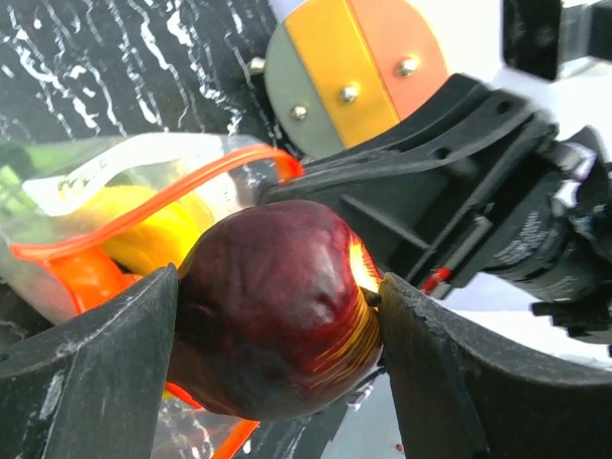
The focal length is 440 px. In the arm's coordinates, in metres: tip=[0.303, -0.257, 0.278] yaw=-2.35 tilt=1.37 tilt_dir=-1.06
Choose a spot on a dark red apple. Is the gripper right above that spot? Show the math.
Dark red apple: at (276, 347)
Spot straight below the gripper: (276, 279)
Error right in the image ≈ -0.014 m
Error up in the image ≈ -0.024 m
Image right, in the arm's axes = (cos(yaw), sin(yaw)) = (cos(-2.35), sin(-2.35)) = (-0.703, -0.711)
Image up, in the arm's axes = (-sin(yaw), cos(yaw)) = (0.711, -0.703)
Move = error right * image right + error up * image up = -0.014 * (-0.703, -0.711) + (-0.024) * (0.711, -0.703) = (-0.007, 0.027) m
Target = tip + move = (0.303, -0.257) + (-0.007, 0.027) = (0.296, -0.230) m
Distance to move = sqrt((-0.007)^2 + 0.027^2) = 0.028 m
Lined up (within 0.02 m)? 0.028 >= 0.02, so no
